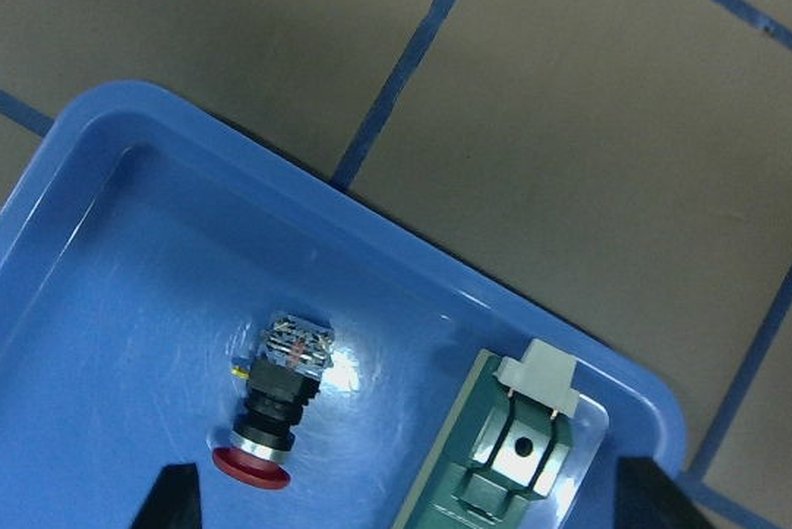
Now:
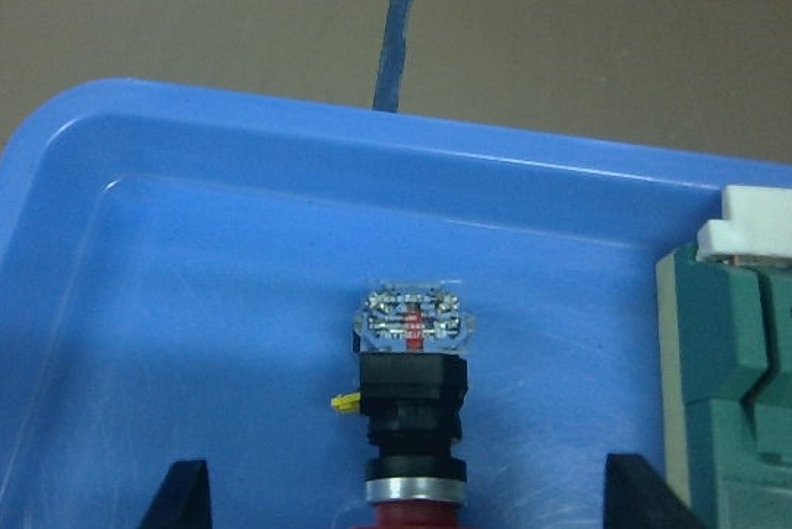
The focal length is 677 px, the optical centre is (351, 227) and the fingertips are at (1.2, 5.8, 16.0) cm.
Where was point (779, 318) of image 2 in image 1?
[506, 441]
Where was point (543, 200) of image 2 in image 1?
[428, 285]
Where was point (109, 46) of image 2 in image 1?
[157, 20]
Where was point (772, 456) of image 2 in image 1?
[468, 504]
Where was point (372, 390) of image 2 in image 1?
[254, 383]
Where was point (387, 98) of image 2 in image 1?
[358, 150]
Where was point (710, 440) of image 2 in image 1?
[439, 480]
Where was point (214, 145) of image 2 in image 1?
[216, 161]
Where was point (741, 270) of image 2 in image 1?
[506, 401]
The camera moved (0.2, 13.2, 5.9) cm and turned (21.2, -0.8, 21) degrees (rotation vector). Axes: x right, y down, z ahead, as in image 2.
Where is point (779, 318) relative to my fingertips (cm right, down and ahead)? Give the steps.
Same point in image 1: (506, 441)
Lens distortion: small
With the camera's turn undone = (506, 441) rotated by (-21.2, 0.8, -21) degrees = (679, 670)
Disparity in y = 670 - 318 = 352 px
Pixels from centre = 670 - 227 = 443 px
Depth = (focal length * move down - pixels from centre * move ahead) / disparity = (677 * 13.2 - 443 * 5.9) / 352 = (8936.4 - 2613.7) / 352 = 6322.7 / 352 = 18.0 cm
Right of the camera = (x - centre x) * depth / focal length = (779 - 351) * 18.0 / 677 = 11.4 cm
Down from the camera = (y - centre y) * depth / focal length = (318 - 227) * 18.0 / 677 = 2.4 cm
Offset = (right, down, depth) - fingertips = (11.4, 2.4, 18.0) - (1.2, 5.8, 16.0) = (10.2, -3.4, 2.0) cm
Between the fingers? no
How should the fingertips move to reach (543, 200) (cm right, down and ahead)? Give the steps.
Same point in image 1: (428, 285)
Lens distortion: small
With the camera's turn undone = (428, 285) rotated by (-21.2, 0.8, -21) degrees = (512, 514)
Disparity in y = 514 - 200 = 314 px
Pixels from centre = 514 - 227 = 287 px
Depth = (focal length * move down - pixels from centre * move ahead) / disparity = (677 * 13.2 - 287 * 5.9) / 314 = (8936.4 - 1693.3) / 314 = 7243.1 / 314 = 23.1 cm
Right of the camera = (x - centre x) * depth / focal length = (543 - 351) * 23.1 / 677 = 6.6 cm
Down from the camera = (y - centre y) * depth / focal length = (200 - 227) * 23.1 / 677 = -0.9 cm
Offset = (right, down, depth) - fingertips = (6.6, -0.9, 23.1) - (1.2, 5.8, 16.0) = (5.4, -6.7, 7.1) cm
Between the fingers? no
